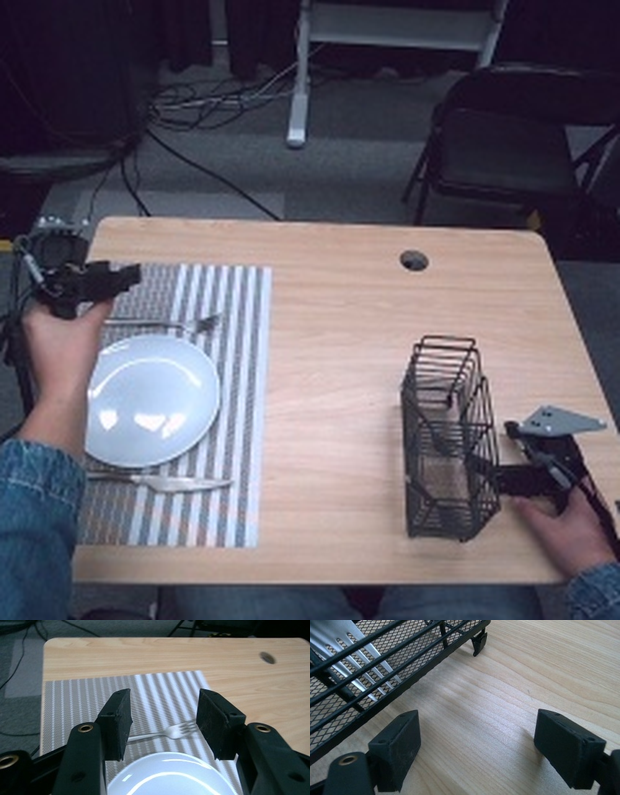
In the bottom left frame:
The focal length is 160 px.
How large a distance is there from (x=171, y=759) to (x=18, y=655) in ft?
4.592

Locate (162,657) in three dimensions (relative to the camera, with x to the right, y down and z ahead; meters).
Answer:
(0.017, -0.113, 0.355)

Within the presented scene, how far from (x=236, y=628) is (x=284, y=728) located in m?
0.928

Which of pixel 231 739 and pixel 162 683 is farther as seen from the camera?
pixel 162 683

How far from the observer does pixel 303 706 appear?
1.231 ft

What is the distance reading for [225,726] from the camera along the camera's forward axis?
78 millimetres

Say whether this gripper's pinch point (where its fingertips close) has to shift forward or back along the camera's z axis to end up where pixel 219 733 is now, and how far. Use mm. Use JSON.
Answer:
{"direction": "back", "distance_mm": 24}

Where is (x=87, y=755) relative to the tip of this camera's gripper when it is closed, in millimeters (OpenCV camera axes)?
(-29, 22, -50)

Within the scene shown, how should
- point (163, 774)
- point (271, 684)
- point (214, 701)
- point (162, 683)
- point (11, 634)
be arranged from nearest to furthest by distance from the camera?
point (214, 701) → point (163, 774) → point (162, 683) → point (271, 684) → point (11, 634)

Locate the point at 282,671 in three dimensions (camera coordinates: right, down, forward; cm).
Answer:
(34.8, -9.7, 43.0)

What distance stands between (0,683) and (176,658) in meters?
1.193

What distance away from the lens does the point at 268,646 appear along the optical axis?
48.5 cm

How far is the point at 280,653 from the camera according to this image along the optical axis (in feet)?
1.574

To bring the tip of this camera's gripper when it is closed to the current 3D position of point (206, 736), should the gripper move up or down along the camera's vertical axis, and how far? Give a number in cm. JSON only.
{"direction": "down", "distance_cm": 2.3}

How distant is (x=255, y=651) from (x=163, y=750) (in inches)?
16.40

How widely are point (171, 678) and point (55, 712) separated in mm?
218

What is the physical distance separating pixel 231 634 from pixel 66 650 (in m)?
1.116

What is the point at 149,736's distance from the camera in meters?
0.254

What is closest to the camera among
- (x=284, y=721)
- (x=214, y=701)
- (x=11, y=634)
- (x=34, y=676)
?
(x=214, y=701)

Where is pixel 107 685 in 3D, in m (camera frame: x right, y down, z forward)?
(-0.087, -0.041, 0.287)

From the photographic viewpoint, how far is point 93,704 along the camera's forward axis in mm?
262

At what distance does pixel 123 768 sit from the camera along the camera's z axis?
203mm

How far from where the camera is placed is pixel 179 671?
34.4 centimetres

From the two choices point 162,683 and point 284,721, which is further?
point 284,721

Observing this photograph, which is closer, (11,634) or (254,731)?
(254,731)

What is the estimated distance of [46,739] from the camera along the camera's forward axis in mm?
222

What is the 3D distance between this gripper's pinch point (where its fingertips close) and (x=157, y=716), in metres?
0.170
